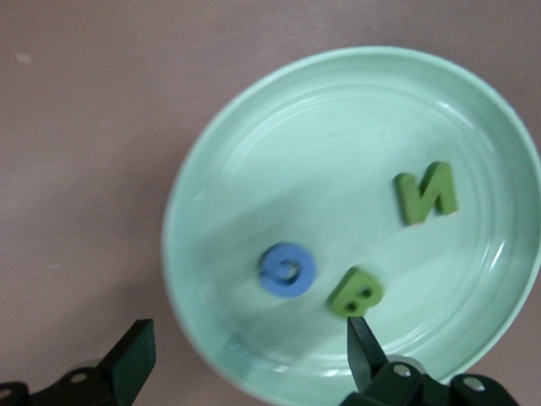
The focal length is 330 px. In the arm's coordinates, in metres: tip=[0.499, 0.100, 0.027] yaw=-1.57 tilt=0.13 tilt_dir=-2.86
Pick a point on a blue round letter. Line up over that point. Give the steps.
Blue round letter: at (287, 271)
Where the gripper would land: (251, 295)
Error right in the image ≈ 0.021 m
Error up in the image ≈ 0.016 m
Image right, in the arm's axes = (cos(yaw), sin(yaw)) = (cos(-1.57), sin(-1.57)) = (0.001, -1.000)
Image up, in the arm's axes = (-sin(yaw), cos(yaw)) = (1.000, 0.001)
Move = error right × image right + error up × image up = 0.021 × (0.001, -1.000) + 0.016 × (1.000, 0.001) = (0.016, -0.021) m
Goal = tip + move = (0.499, 0.100) + (0.016, -0.021) = (0.515, 0.079) m
Length of the move = √(0.016² + (-0.021)²) = 0.026 m
Lined up before the move (within 0.02 m)? 0.026 ≥ 0.02, so no
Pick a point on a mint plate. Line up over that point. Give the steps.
Mint plate: at (354, 220)
Where the gripper would land: (251, 295)
Error right in the image ≈ 0.059 m
Error up in the image ≈ 0.044 m
Image right, in the arm's axes = (cos(yaw), sin(yaw)) = (cos(-1.57), sin(-1.57)) = (0.001, -1.000)
Image up, in the arm's axes = (-sin(yaw), cos(yaw)) = (1.000, 0.001)
Move = error right × image right + error up × image up = 0.059 × (0.001, -1.000) + 0.044 × (1.000, 0.001) = (0.044, -0.059) m
Goal = tip + move = (0.499, 0.100) + (0.044, -0.059) = (0.543, 0.041) m
Length of the move = √(0.044² + (-0.059)²) = 0.074 m
Lined up before the move (within 0.02 m)? 0.074 ≥ 0.02, so no
